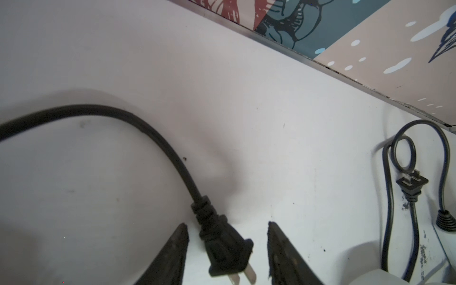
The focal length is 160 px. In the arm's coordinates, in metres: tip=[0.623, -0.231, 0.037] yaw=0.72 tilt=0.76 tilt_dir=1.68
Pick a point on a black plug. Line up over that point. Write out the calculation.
Black plug: pixel (227, 249)
Going straight down, the gripper lands at: (227, 229)
Gap right in the image ≈ -0.003 m
Gap up in the image ≈ -0.007 m
Image right, in the arm's axes = (cos(yaw), sin(yaw)) = (cos(0.72), sin(0.72)) = (0.752, 0.659)
Image up, in the arm's axes = (-sin(yaw), cos(yaw)) = (-0.659, 0.752)
Move = gap right * image right + gap up * image up = -0.003 * (0.752, 0.659) + (-0.007) * (-0.659, 0.752) = (0.002, -0.007) m
Target = tip + move = (0.623, -0.231) + (0.002, -0.007) = (0.625, -0.238) m
Length of the move = sqrt(0.002^2 + (-0.007)^2) = 0.007 m
Lined up before moving (within 0.02 m)? 0.007 < 0.02, so yes
